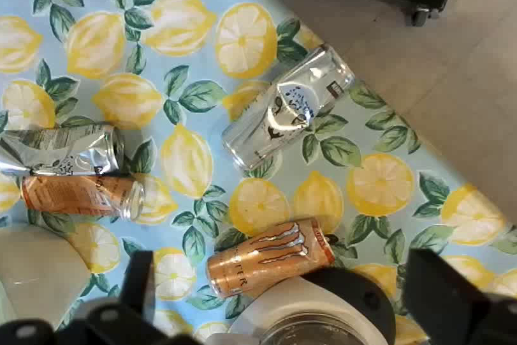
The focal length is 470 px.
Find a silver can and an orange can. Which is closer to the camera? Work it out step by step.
Silver can: pixel (287, 107), depth ≈ 49.8 cm
Orange can: pixel (80, 195), depth ≈ 60.4 cm
Depths: 49.8 < 60.4
Closer to the camera: silver can
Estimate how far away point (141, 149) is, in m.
0.60
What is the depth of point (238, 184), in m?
0.59
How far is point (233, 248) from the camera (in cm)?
58.8
